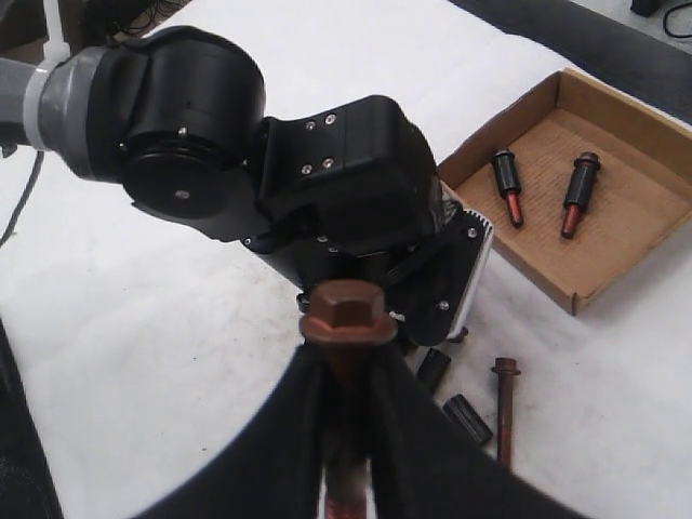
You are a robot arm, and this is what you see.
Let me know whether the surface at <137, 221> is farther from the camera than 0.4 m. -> Yes
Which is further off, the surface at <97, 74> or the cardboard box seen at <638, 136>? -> The cardboard box seen at <638, 136>
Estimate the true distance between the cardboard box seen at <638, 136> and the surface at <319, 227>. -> 0.313 m
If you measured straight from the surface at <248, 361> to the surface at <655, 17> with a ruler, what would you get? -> 1.533 m
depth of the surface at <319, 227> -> 0.263 m
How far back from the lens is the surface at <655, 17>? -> 1.456 m
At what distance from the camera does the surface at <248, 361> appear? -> 0.458 m
